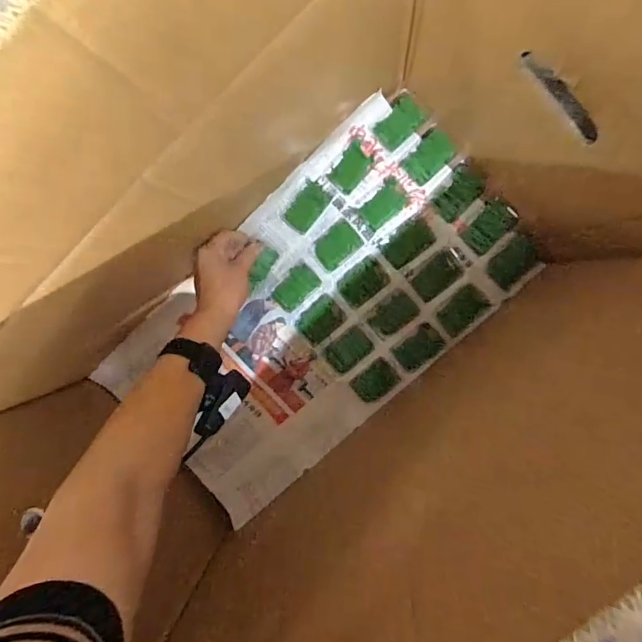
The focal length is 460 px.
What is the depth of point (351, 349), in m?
0.621
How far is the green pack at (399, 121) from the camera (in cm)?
57.1
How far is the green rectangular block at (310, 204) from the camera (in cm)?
60.3
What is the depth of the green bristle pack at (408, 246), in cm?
58.6
